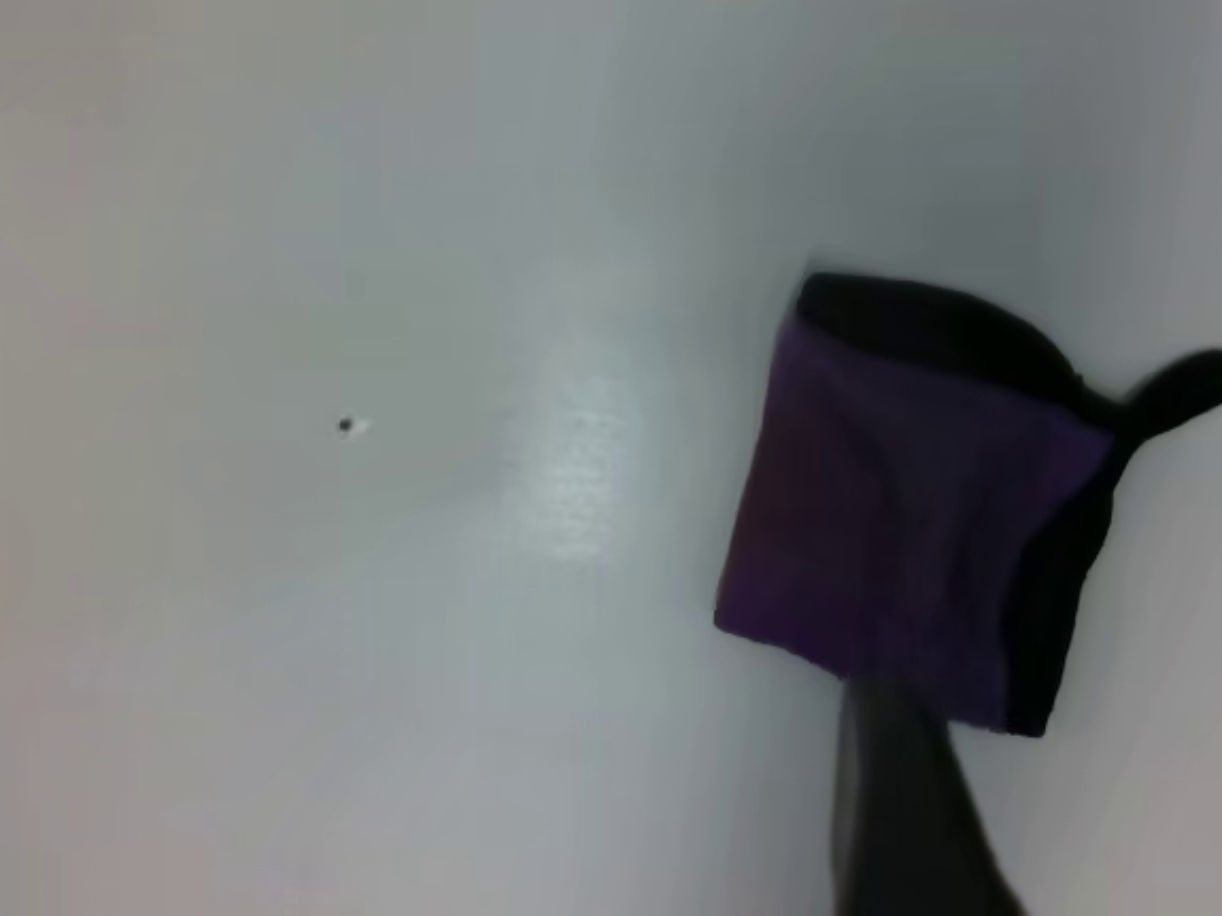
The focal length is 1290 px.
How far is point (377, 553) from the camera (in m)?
0.406
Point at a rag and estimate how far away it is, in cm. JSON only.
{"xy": [897, 532], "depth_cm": 38.5}
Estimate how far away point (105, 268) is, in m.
0.392
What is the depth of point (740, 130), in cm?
37.4
